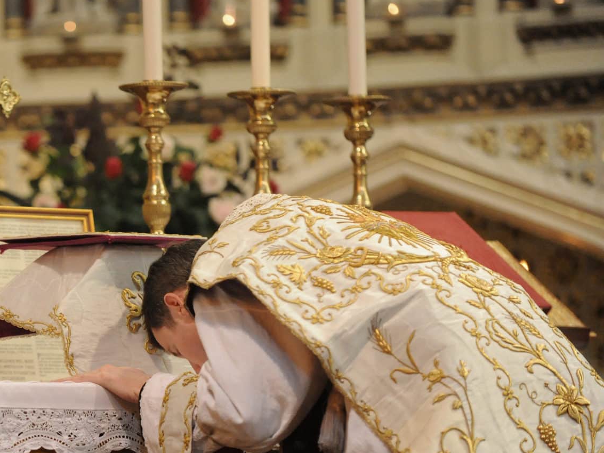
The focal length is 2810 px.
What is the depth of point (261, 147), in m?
7.336
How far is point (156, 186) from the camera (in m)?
7.043
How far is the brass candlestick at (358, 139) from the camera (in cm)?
770.3
